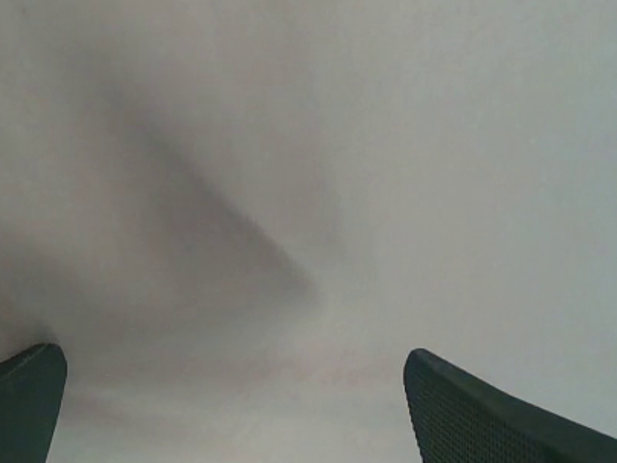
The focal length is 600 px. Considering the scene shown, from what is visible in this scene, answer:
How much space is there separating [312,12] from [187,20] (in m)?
0.032

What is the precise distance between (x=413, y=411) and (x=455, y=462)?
1.13 inches

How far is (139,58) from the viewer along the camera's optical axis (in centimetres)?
13.2

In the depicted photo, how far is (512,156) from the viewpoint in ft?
0.660

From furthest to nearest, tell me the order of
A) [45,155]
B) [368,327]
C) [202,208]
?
[368,327]
[202,208]
[45,155]

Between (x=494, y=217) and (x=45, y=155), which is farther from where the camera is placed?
(x=494, y=217)

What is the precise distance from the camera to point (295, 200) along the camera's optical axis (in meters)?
0.164

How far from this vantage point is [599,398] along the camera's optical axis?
28.3 centimetres

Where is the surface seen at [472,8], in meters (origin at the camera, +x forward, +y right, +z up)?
(0.174, 0.044, 0.060)

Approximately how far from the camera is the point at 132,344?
0.499 ft

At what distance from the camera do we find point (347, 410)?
0.202 metres

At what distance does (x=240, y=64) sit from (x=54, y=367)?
8.5 cm

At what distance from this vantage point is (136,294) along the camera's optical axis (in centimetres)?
14.9

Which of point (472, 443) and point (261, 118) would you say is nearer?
point (472, 443)

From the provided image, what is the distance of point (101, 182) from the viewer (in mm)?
135

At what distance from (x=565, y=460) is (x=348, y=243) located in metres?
0.104

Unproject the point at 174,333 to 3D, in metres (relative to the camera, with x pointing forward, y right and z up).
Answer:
(0.158, -0.036, -0.028)

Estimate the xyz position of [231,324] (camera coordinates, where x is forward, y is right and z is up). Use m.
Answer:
(0.166, -0.022, -0.026)

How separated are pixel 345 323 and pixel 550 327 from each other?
100 mm

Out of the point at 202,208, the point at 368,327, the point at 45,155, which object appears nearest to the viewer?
the point at 45,155

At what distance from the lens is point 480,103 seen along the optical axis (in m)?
0.187

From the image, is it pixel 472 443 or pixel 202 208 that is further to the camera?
pixel 202 208

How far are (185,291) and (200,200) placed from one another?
25 mm
